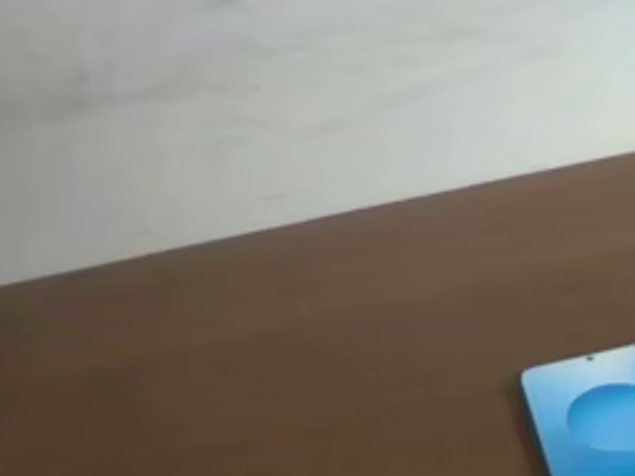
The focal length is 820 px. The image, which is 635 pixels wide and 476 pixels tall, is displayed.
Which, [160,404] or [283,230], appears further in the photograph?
[283,230]

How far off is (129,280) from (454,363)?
288 mm

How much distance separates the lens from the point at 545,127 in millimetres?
613

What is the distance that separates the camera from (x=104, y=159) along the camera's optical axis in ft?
2.067

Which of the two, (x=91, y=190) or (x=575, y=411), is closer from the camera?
(x=575, y=411)

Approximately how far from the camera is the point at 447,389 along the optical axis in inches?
16.18

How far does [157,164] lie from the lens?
0.630m

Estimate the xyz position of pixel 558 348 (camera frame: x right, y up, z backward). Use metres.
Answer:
(0.127, -0.058, -0.417)

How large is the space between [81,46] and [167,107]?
2.58 inches

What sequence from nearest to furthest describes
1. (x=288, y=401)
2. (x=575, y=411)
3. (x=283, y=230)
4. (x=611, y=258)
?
(x=575, y=411), (x=288, y=401), (x=611, y=258), (x=283, y=230)

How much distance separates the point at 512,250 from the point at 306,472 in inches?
8.59

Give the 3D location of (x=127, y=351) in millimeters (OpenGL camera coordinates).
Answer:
(-114, -71, -533)

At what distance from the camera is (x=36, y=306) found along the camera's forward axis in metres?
0.623

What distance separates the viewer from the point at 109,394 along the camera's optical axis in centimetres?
49.1

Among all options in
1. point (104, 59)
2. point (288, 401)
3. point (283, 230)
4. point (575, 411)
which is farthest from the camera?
point (283, 230)

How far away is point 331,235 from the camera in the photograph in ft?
2.004

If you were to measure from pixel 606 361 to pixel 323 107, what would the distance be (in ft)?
1.009

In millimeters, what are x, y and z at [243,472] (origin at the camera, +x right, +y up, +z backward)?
(-34, -111, -395)

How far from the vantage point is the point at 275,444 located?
0.408m

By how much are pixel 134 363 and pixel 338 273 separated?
0.456ft

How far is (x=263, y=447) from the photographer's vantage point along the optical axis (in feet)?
1.341

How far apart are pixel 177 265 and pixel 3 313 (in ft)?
0.406

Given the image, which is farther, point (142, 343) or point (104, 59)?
point (104, 59)
